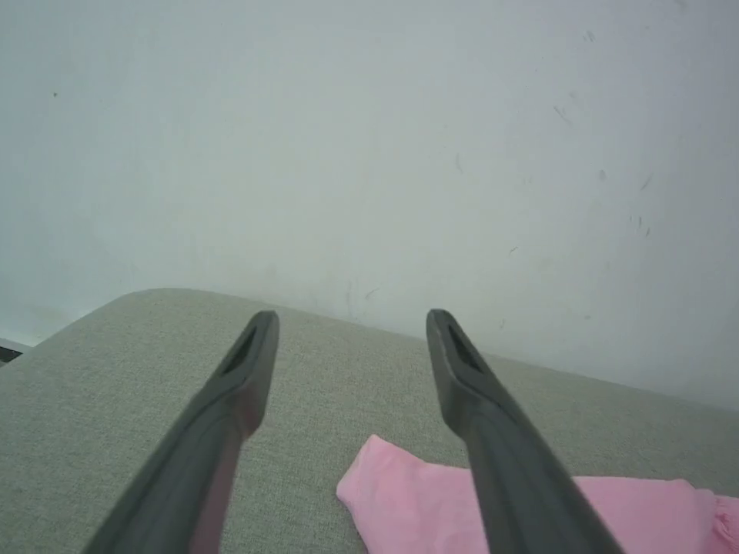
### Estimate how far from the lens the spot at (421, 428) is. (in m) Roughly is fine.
0.33

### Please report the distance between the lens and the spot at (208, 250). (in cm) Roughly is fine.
65

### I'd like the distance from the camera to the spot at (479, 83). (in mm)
505

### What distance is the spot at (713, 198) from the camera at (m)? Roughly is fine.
0.52

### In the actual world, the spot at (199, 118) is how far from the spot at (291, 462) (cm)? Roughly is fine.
52

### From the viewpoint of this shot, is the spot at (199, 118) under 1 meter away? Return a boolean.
true

